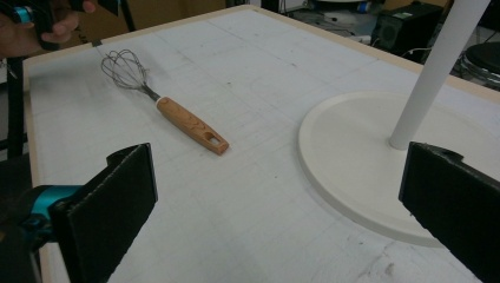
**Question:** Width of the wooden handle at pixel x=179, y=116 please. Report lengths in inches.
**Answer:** Something like 0.9in.

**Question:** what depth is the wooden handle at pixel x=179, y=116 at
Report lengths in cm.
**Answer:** That's 30.4cm.

